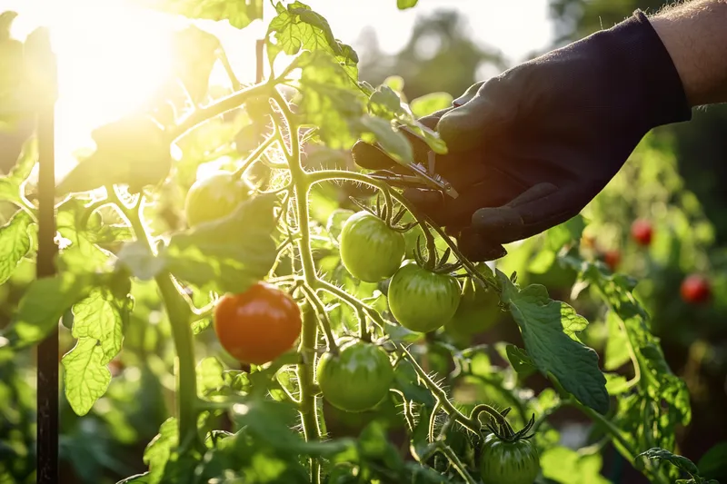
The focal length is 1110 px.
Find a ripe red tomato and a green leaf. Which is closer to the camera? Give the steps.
Ripe red tomato: at (257, 323), depth: about 77.3 cm
Green leaf: at (555, 341), depth: about 85.4 cm
Comparison: 77.3 < 85.4
Closer to the camera: ripe red tomato
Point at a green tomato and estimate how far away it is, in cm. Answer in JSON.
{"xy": [355, 376], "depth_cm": 81.6}
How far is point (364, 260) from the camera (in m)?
0.897
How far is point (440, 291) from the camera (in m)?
0.888
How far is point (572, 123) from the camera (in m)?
1.091
